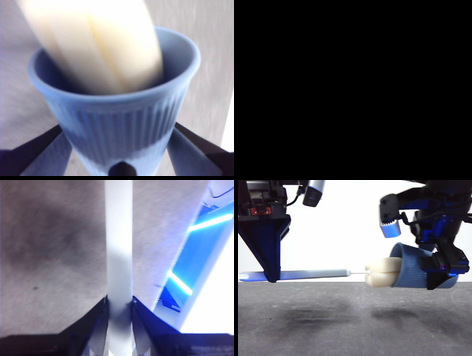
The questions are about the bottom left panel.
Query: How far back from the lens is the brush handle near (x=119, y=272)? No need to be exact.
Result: 5 in.
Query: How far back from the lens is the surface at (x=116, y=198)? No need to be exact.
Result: 4 in.
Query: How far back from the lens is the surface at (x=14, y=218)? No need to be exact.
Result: 8 in.
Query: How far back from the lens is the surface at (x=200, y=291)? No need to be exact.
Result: 9 in.
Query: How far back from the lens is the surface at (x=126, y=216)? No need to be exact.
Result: 4 in.
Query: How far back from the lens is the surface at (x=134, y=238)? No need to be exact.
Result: 8 in.
